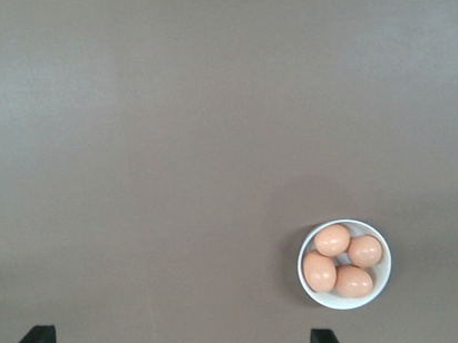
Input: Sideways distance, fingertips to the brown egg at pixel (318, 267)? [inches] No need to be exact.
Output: 6 in to the right
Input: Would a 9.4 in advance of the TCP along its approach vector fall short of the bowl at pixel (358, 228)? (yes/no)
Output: yes
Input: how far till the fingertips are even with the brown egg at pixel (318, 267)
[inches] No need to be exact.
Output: approximately 15 in
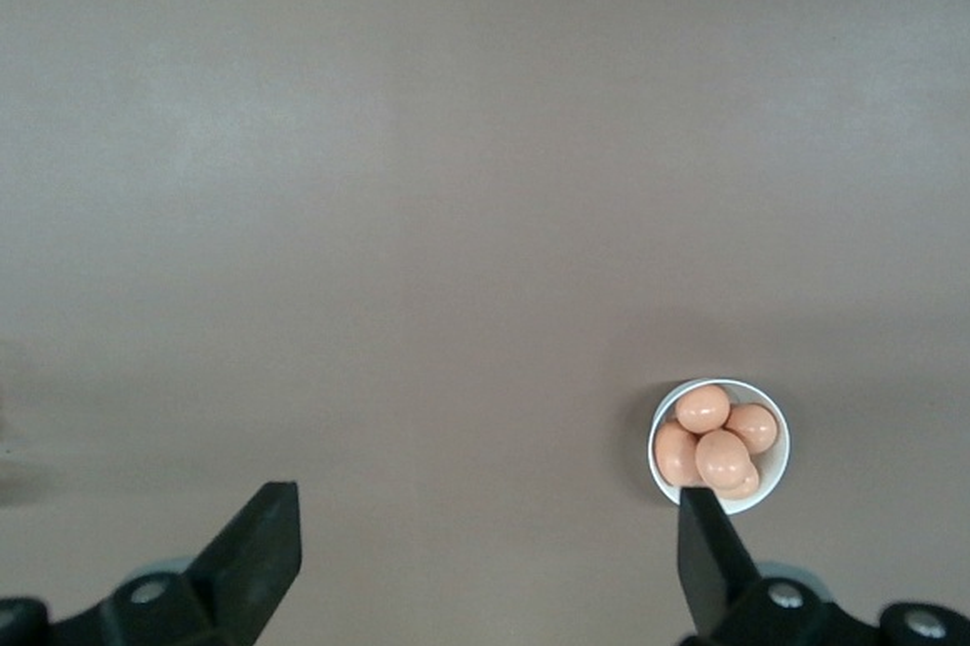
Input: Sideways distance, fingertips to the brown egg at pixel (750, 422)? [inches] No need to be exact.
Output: 8 in to the right
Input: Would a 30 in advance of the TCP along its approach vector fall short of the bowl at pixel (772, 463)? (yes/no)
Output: no
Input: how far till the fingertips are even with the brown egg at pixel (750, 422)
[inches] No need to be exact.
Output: approximately 14 in
